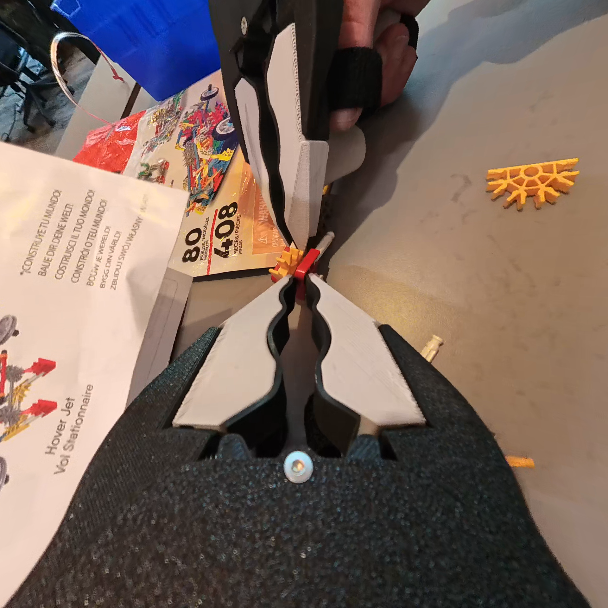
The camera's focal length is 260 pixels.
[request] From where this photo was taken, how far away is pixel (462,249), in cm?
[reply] 14.4 cm
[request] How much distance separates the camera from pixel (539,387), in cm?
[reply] 11.6 cm
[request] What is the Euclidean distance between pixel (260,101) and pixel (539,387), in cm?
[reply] 19.5 cm
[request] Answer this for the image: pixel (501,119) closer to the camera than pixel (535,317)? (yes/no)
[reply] no
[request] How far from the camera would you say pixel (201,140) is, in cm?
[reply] 25.4 cm
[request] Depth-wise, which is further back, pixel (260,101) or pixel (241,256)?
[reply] pixel (241,256)
